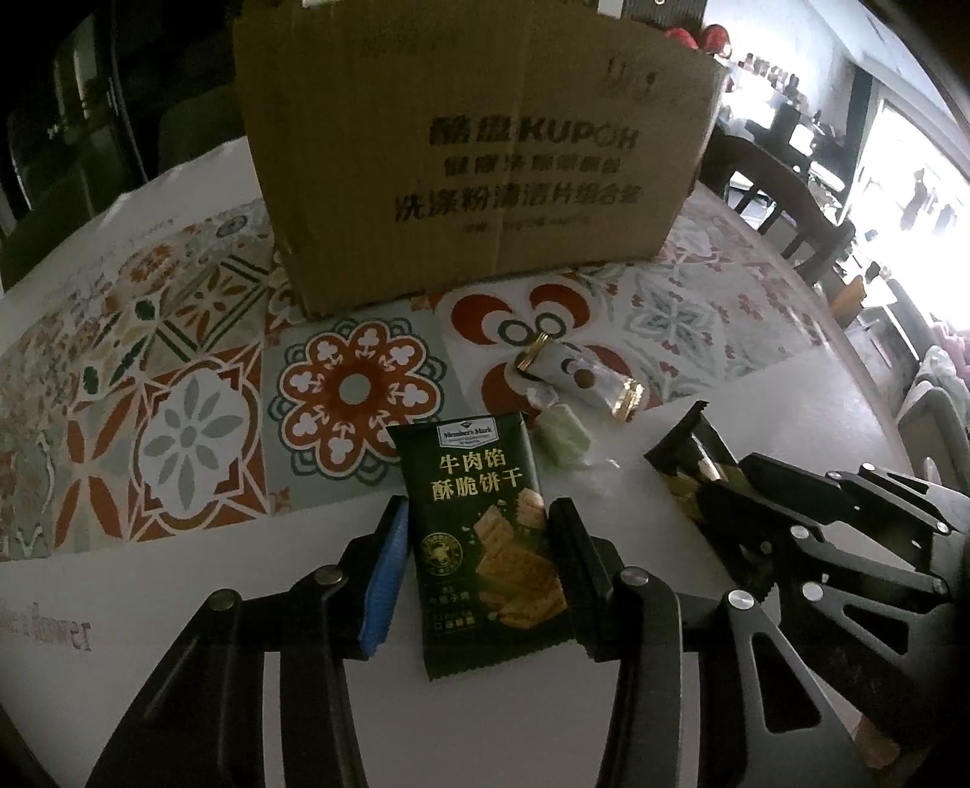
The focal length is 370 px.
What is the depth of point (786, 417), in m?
0.17
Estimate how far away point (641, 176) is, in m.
0.16
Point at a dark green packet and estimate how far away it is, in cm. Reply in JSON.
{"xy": [493, 603], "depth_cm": 10.4}
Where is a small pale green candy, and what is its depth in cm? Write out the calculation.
Position in the image: (561, 433)
Edges: (543, 410), (581, 460)
Apparent size = √((581 − 543)² + (460 − 410)²) = 63 px
True size ≈ 2.5 cm
Distance from the camera = focal length × true size / apparent size = 370 × 2.5 / 63 = 14.7 cm
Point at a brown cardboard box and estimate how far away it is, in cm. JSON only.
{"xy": [429, 143], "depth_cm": 11.5}
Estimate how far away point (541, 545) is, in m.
0.11
